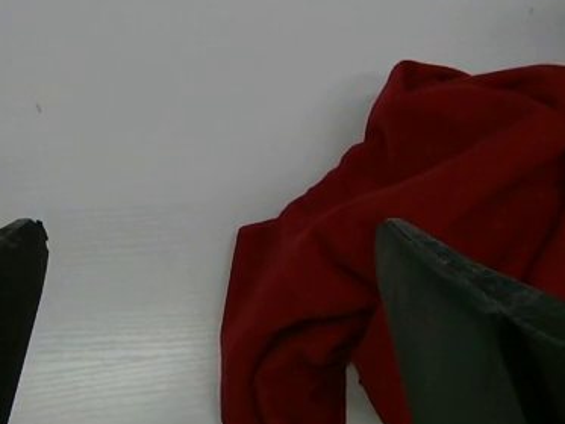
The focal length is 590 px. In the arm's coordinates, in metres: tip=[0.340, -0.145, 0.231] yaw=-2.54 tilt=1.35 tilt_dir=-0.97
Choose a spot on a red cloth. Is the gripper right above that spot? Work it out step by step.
Red cloth: at (511, 162)
Going straight down, the gripper lands at: (222, 352)
Gap right in the image ≈ 0.138 m
Gap up in the image ≈ 0.072 m
Image right, in the arm's axes = (cos(yaw), sin(yaw)) = (cos(-2.54), sin(-2.54)) = (-0.824, -0.566)
Image up, in the arm's axes = (-sin(yaw), cos(yaw)) = (0.566, -0.824)
Move = gap right × image right + gap up × image up = 0.138 × (-0.824, -0.566) + 0.072 × (0.566, -0.824) = (-0.073, -0.137) m
Goal = tip + move = (0.340, -0.145) + (-0.073, -0.137) = (0.267, -0.282) m
Length of the move = √((-0.073)² + (-0.137)²) = 0.155 m
Lined up (within 0.02 m)? 0.155 ≥ 0.02, so no
